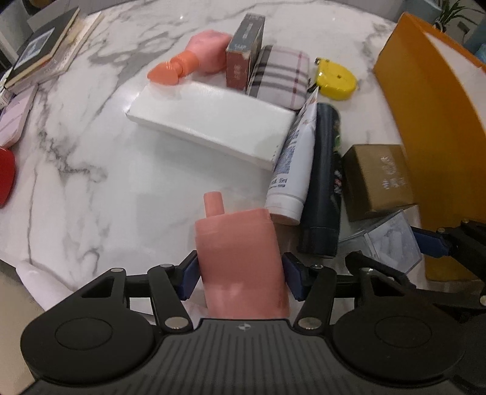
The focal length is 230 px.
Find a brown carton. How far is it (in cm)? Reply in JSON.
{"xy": [243, 52], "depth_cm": 17.9}
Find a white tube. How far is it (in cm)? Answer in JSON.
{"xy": [293, 164], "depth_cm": 16.3}
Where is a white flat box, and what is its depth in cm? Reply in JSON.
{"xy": [210, 121], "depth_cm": 18.8}
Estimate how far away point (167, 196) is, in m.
0.201
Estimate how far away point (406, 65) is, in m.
0.180
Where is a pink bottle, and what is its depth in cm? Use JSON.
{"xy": [240, 261], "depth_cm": 12.3}
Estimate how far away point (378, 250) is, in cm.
13.5
